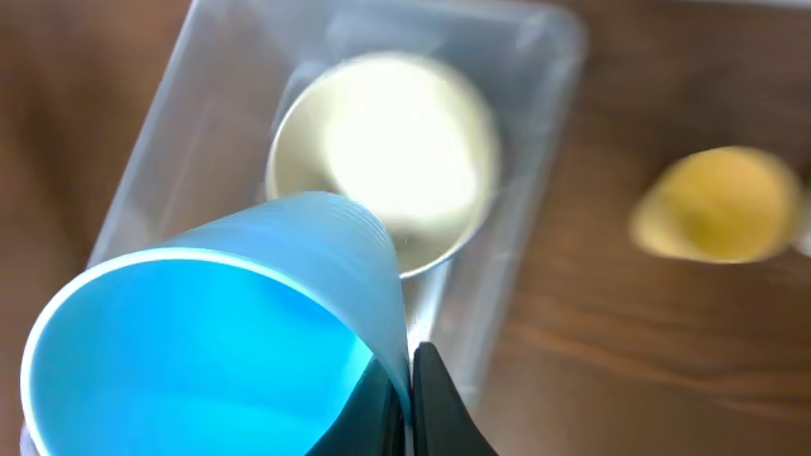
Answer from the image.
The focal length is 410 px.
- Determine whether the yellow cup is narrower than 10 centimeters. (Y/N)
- Y.
